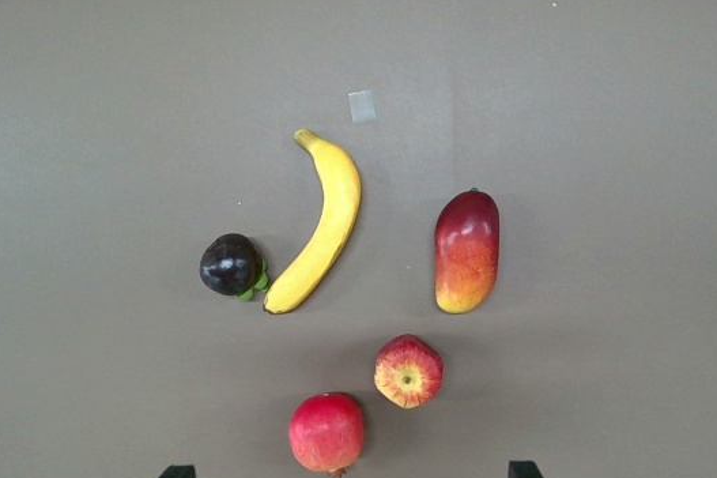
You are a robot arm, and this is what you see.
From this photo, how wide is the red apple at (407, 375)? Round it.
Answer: 7 cm
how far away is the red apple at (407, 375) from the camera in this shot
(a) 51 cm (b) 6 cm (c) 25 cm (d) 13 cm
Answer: (a) 51 cm
